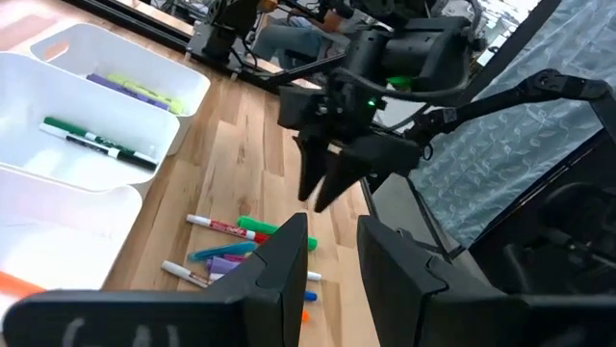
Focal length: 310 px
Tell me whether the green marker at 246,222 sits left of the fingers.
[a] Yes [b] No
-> a
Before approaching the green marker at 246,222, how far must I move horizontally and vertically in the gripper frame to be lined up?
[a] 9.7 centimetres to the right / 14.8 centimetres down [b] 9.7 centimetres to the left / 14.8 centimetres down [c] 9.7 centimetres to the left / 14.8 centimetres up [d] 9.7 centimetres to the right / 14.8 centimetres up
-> b
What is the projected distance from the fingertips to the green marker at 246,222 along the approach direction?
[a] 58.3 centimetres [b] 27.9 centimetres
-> b
